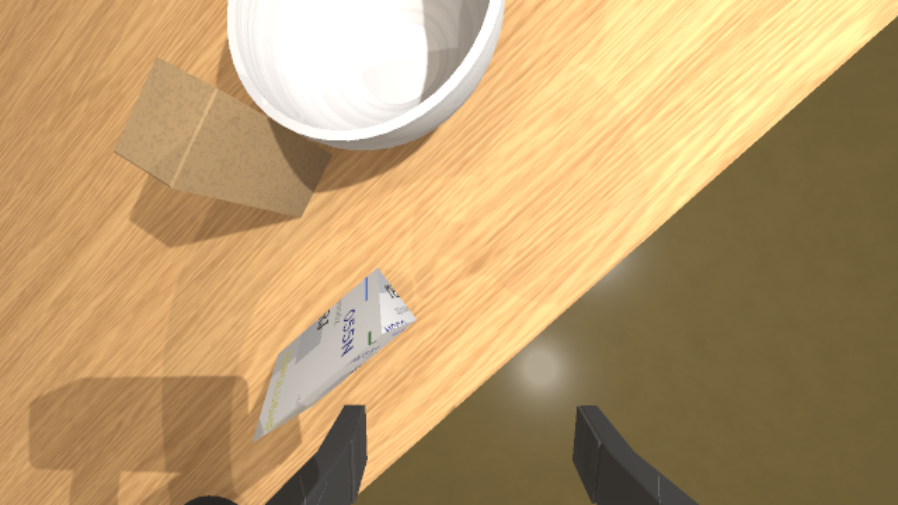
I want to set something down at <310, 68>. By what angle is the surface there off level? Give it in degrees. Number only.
48

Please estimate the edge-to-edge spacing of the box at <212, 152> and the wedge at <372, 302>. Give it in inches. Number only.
2.4

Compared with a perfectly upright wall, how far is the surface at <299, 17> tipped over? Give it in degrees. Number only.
34

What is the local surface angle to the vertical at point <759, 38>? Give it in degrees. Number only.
90

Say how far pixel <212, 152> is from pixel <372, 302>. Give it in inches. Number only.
4.1

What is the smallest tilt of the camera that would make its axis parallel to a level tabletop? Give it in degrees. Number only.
77

